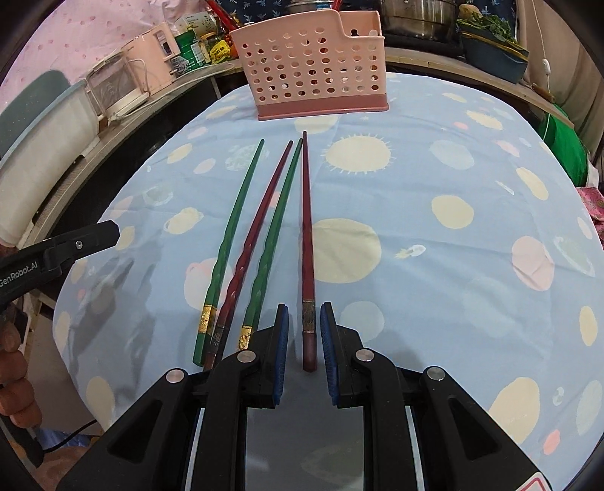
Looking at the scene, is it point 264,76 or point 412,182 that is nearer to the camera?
point 412,182

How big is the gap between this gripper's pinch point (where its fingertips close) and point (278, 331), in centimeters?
3.5

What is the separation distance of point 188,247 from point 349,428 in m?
0.174

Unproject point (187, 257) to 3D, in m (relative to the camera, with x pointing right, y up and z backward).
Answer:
(-0.095, -0.003, -0.174)

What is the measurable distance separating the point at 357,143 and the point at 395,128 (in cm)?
5.6

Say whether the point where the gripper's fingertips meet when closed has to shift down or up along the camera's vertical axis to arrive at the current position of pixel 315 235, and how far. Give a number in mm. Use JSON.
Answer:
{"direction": "up", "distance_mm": 49}

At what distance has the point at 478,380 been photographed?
87 millimetres

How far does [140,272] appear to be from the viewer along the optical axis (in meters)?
0.176

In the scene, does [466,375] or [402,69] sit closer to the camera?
[466,375]

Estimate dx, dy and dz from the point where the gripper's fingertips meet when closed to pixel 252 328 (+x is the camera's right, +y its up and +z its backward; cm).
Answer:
(-3.1, -0.7, 0.0)

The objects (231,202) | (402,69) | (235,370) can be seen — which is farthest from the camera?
(402,69)

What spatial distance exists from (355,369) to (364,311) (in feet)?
0.177

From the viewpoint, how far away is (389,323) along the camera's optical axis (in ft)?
0.390

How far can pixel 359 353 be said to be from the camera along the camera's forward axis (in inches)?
3.10

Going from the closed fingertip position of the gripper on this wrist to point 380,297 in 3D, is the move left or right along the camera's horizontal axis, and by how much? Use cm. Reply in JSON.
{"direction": "right", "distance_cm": 4.3}

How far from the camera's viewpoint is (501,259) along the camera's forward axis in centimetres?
11.9

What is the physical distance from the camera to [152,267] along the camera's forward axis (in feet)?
0.577

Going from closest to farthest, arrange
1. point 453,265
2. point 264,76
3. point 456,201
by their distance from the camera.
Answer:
point 453,265, point 456,201, point 264,76

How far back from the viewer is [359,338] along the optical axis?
0.297ft

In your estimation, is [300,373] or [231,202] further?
[231,202]

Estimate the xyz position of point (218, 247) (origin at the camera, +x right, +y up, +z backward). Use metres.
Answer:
(-0.066, 0.005, -0.173)

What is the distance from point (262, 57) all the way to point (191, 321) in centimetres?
30.1

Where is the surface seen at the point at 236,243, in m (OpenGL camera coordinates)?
(-0.051, 0.008, -0.171)

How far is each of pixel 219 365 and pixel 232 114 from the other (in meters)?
0.401

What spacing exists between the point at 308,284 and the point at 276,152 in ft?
0.522

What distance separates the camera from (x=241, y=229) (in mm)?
177

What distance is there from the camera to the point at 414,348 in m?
0.108
